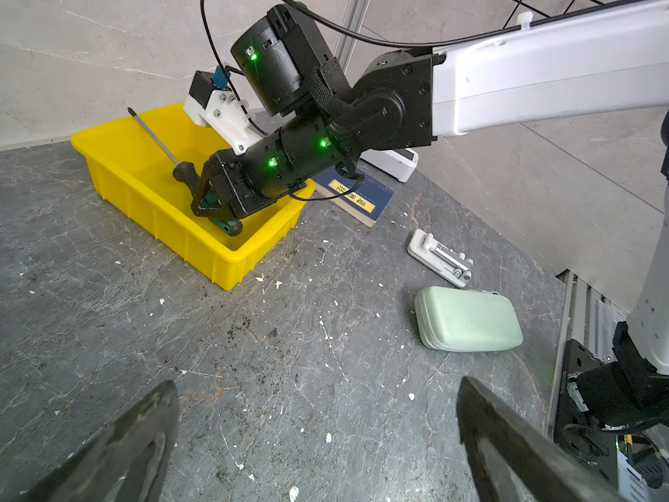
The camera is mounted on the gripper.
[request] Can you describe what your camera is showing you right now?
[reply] I see a grey, marbled work surface with light-coloured walls behind it, and a black and white robot arm with green lights reaching in from the upper right. Its end is over a yellow bin at the upper left, and a few small items, including a pale green case, lie to the right. Two blurry dark fingers show at the bottom edge of my view.
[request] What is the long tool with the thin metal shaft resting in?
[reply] It is resting in the yellow bin.
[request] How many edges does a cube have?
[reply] A cube has twelve edges.
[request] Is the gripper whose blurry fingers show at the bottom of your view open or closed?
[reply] It is open, with its two fingers spread well apart.
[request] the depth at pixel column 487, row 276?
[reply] 539 mm
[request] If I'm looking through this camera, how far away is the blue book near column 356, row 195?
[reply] 532 mm
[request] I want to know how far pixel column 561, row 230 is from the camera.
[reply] 638 mm
